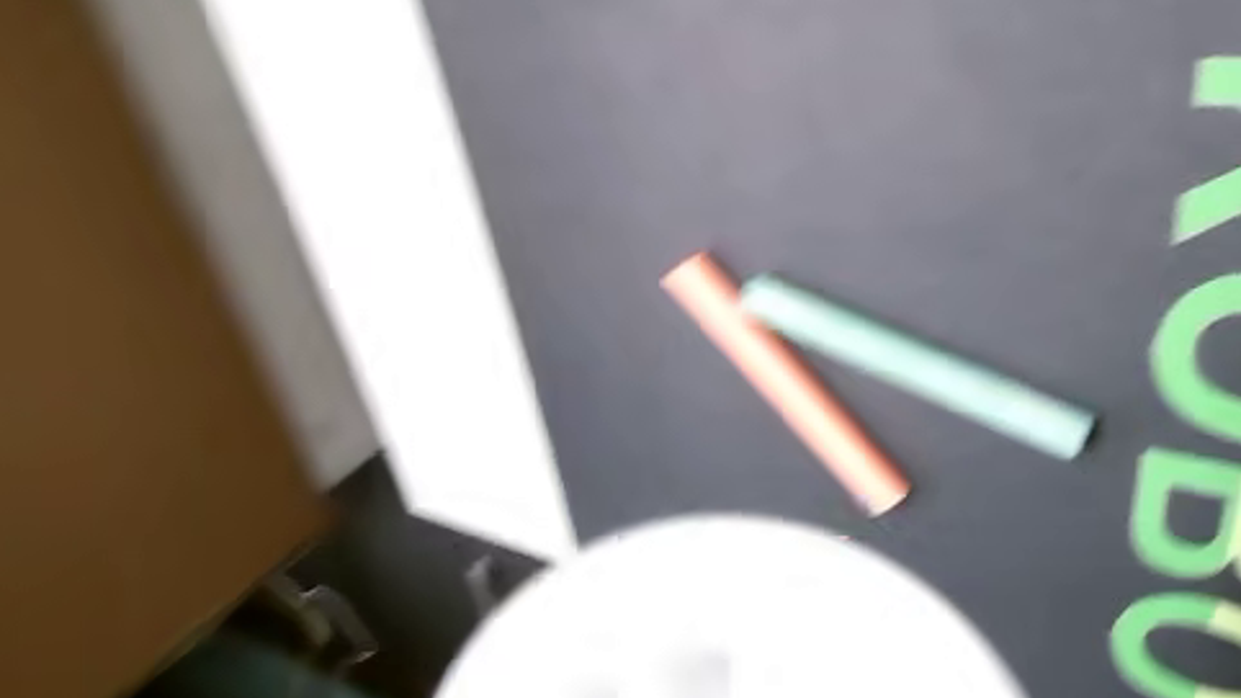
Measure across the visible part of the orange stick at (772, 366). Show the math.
True span ≈ 7.9 cm
Opposite edges: (681, 263), (895, 507)
Span in pixels = √((895 − 681)² + (507 − 263)²) = 325 px
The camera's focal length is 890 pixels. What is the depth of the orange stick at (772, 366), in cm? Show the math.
Distance from the camera = focal length × true span ÷ span in pixels = 890 × 7.9 ÷ 325 = 21.6 cm
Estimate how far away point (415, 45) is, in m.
0.225
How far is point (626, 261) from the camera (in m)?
0.230
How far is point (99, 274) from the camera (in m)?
0.314
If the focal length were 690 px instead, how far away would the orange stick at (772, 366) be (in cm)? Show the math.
Distance from the camera = focal length × true span ÷ span in pixels = 690 × 7.9 ÷ 325 = 16.8 cm
